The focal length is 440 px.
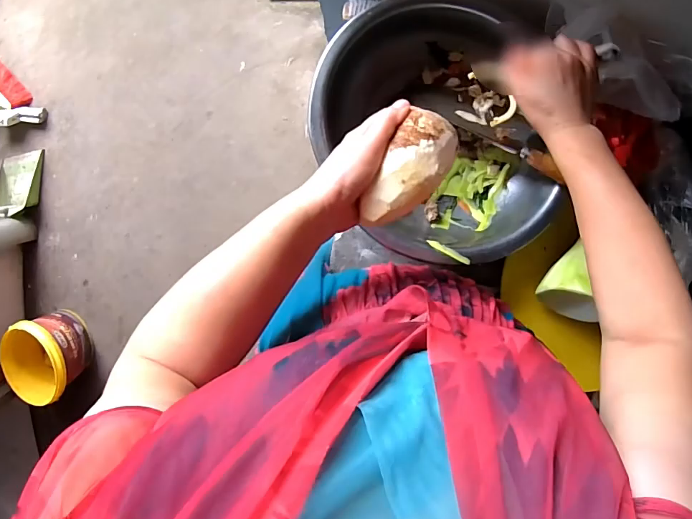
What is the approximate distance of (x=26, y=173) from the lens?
4.707ft

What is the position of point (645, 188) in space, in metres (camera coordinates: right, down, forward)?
(0.500, -0.133, 0.616)

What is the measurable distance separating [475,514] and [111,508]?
0.176 meters

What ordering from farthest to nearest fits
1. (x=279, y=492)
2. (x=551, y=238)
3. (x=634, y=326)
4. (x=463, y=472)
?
1. (x=551, y=238)
2. (x=634, y=326)
3. (x=463, y=472)
4. (x=279, y=492)

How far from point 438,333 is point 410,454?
0.321ft

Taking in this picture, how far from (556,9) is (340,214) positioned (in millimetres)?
496

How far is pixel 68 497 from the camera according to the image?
159 mm

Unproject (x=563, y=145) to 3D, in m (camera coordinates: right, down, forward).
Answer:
(0.197, -0.109, 0.362)

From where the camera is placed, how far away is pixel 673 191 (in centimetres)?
60.2

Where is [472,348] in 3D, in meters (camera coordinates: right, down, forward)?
(0.082, 0.057, 0.274)

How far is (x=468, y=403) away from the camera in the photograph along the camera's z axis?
0.766 ft

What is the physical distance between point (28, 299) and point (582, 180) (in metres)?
1.988

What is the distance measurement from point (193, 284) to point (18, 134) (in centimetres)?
178.6

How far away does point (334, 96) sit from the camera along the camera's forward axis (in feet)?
1.834

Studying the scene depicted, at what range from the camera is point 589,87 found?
0.360m

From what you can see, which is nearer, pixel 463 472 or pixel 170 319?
pixel 463 472

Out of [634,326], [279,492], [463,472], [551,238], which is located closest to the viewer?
[279,492]

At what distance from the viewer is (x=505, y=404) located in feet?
0.747

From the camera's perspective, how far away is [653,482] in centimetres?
18.0

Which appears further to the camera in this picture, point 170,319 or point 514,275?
point 514,275

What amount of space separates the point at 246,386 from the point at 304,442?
55mm

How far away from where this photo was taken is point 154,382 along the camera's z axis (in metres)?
0.305

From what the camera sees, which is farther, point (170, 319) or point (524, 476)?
point (170, 319)
